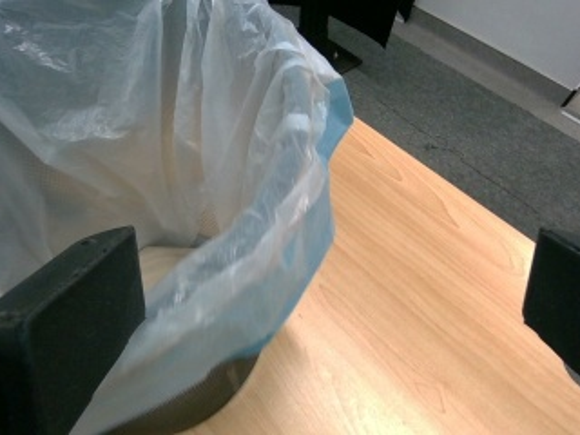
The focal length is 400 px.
The 3D distance between the spot at (473, 24) and the spot at (466, 405) comes to 1702 mm.
Looking through the camera, the spot at (158, 75) is about 236 mm away.
Of the spot at (290, 305) and the spot at (365, 396), the one nearer the lens is the spot at (290, 305).
The z-distance from the camera to the spot at (546, 403) is 342 mm.
Of the spot at (473, 24) and the spot at (466, 405), nearest the camera position is the spot at (466, 405).
The z-distance from the camera to the spot at (562, 69) is 1456 mm.
The estimated distance from the spot at (365, 396) to the spot at (290, 305) is 251 mm.
